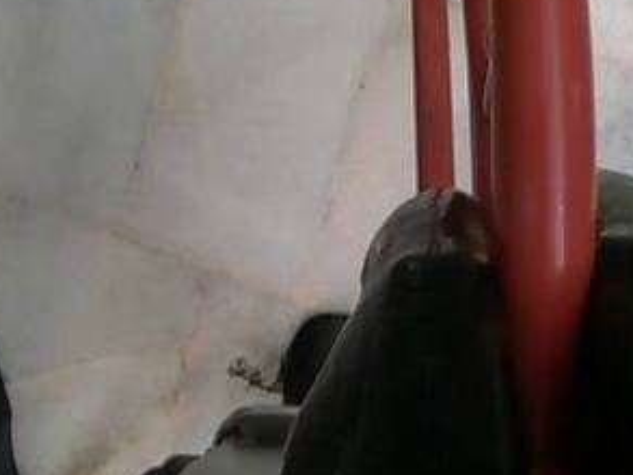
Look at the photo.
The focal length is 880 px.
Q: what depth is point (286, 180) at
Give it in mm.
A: 657mm.
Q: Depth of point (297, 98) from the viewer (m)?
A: Roughly 0.655m.
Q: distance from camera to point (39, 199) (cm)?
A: That's 67.8cm.
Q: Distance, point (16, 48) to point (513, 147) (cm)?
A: About 66.9cm apart.
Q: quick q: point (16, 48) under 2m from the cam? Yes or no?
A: Yes
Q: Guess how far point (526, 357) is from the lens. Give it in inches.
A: About 2.7in.
